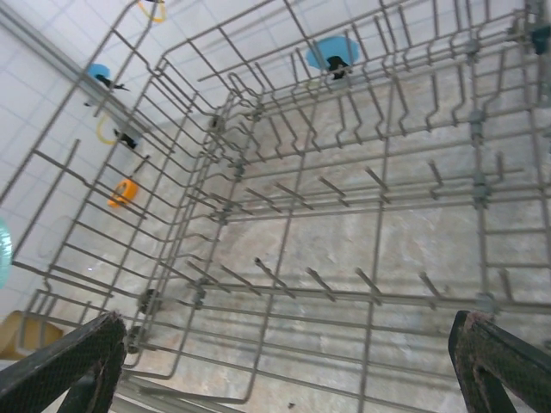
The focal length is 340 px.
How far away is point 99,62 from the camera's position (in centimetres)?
71.9

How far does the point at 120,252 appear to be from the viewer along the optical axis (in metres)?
0.63

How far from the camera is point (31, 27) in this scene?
67.4cm

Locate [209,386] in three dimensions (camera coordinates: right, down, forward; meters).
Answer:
(-0.079, 0.204, 0.380)

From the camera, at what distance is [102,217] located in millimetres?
732

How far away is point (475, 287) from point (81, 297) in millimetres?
638

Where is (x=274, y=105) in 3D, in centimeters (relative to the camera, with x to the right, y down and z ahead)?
(-0.8, -17.8, 58.9)

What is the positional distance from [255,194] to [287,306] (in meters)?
0.17

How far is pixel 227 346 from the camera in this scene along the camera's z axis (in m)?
0.39

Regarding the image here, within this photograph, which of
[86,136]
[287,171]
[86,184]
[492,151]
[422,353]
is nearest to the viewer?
[422,353]

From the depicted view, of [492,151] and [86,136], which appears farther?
[86,136]

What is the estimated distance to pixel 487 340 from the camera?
0.250 feet

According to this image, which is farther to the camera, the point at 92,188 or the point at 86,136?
the point at 86,136

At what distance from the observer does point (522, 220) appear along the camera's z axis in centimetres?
29.9

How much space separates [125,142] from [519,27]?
834 millimetres

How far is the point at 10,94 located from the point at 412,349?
83.7 cm

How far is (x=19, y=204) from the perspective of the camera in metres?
0.68
